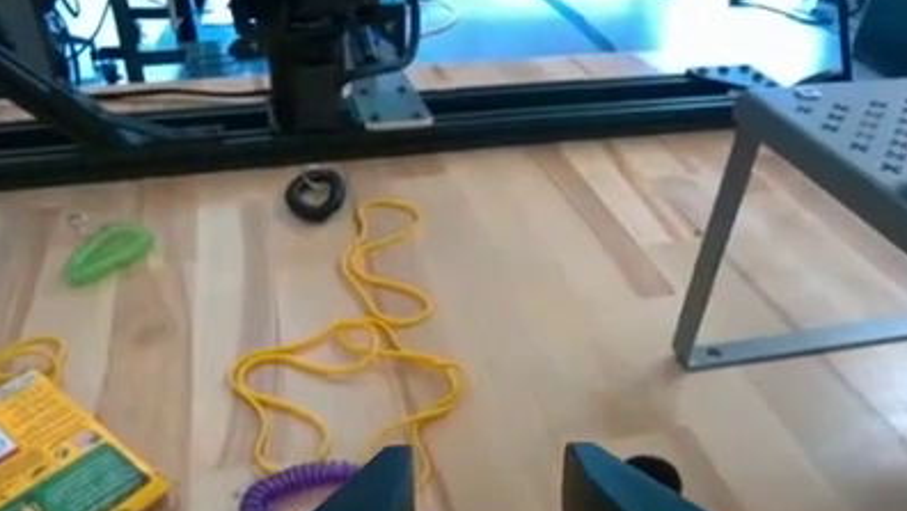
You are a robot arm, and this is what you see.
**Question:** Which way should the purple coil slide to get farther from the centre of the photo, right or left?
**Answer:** Left.

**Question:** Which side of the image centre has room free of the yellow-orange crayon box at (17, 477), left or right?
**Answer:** Right.

